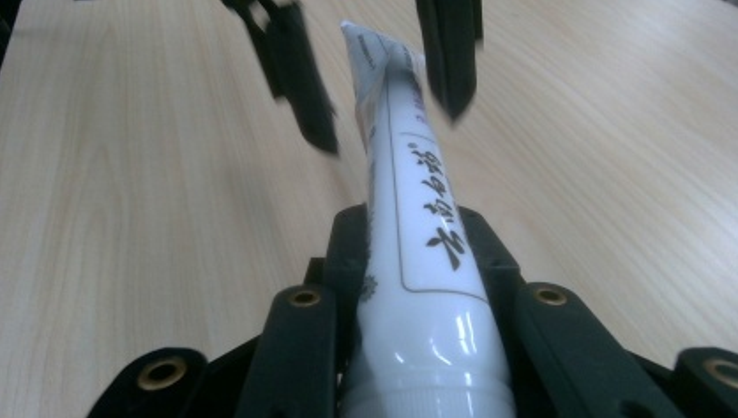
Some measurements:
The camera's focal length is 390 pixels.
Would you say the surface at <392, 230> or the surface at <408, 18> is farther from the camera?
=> The surface at <408, 18>
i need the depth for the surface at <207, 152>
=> 22.3 cm
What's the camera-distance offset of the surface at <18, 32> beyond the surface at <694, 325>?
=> 14.0 cm
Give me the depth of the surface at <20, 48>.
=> 28.7 cm
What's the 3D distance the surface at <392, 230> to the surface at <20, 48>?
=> 36.0 cm
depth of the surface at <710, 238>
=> 18.9 cm
